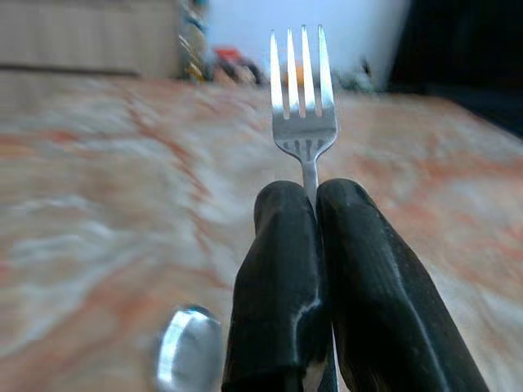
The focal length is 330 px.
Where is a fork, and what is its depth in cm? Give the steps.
Location: (304, 134)
Endpoints: (272, 122), (335, 117)
Size in pixels = √((335 − 272)² + (122 − 117)²) = 63 px
Real size ≈ 2.3 cm
Distance from the camera = focal length × real size ÷ size in pixels = 330 × 2.3 ÷ 63 = 12.0 cm
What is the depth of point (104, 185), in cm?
35.6
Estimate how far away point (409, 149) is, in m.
0.510
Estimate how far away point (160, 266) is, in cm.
26.2
